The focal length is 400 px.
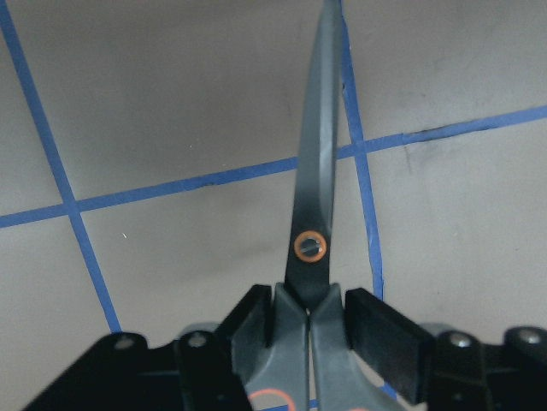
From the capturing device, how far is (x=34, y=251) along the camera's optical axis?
0.33m

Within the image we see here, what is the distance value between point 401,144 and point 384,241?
83 millimetres

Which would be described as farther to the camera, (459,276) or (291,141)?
(459,276)

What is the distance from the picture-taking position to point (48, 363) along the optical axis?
359 mm

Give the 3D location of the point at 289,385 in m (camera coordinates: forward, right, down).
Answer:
(0.132, 0.003, 0.060)

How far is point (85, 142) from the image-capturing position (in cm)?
31.0

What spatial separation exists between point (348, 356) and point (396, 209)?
22.5 centimetres

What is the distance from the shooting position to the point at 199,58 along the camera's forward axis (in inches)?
11.74

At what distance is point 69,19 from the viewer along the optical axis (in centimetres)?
28.6

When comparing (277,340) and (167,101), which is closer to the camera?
(277,340)

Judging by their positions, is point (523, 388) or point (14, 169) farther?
point (14, 169)

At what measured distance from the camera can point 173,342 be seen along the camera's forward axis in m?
0.11

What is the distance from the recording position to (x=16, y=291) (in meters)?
0.34

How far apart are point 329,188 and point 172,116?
0.681 ft

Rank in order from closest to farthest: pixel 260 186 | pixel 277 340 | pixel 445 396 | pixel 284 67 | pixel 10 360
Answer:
pixel 445 396 → pixel 277 340 → pixel 284 67 → pixel 260 186 → pixel 10 360

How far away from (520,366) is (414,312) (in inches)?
11.06

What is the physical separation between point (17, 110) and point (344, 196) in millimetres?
262

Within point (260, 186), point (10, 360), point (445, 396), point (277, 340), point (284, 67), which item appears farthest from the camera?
point (10, 360)

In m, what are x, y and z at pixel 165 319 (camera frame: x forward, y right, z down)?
(0.354, -0.102, 0.102)

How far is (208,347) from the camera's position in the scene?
100 mm

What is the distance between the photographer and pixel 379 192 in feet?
1.09

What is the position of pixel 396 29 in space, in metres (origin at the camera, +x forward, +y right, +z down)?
(0.300, 0.087, -0.131)

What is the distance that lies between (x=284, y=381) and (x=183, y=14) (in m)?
0.26
